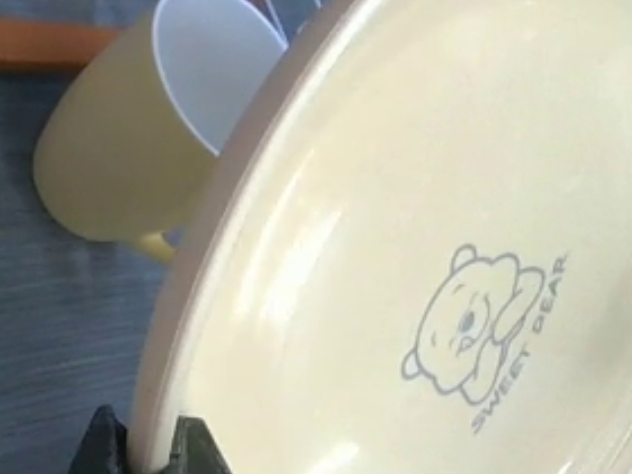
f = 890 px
Q: Is the yellow mug @ [125, 129] less than 50 centimetres out from the lens?
A: Yes.
Q: What is the distance between the point at [235, 350] and the yellow mug @ [125, 129], measured point to point? A rough figure will do. Don't use digits.
A: Nineteen centimetres.
Q: Guess how far the point at [554, 278] is from the lens. A rough figure will do. Don't use digits.
A: Twenty-one centimetres.
Q: Give me the depth of the point at [32, 341]. A rough figure will do. Don't use digits.
A: Thirty-four centimetres.
Q: What distance separates the point at [235, 260] from the camera? A rough figure will do. Don't use digits.
A: Fourteen centimetres.
Q: For this image, determine the depth of the point at [314, 125]. A rough figure will do. Don't use digits.
A: Fifteen centimetres.
